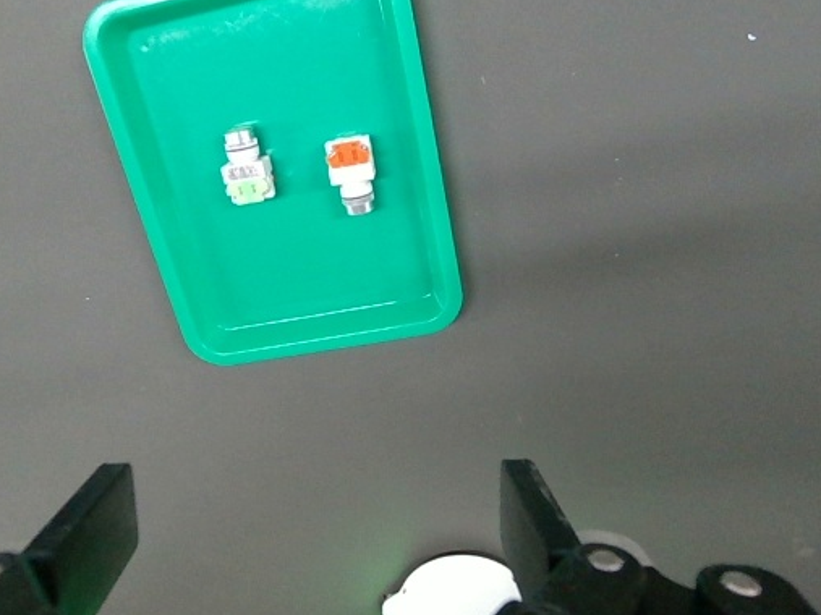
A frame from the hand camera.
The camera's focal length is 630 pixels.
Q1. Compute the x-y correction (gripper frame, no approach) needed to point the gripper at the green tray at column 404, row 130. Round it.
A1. right by 5 cm, then up by 14 cm

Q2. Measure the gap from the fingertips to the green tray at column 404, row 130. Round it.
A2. 41 cm

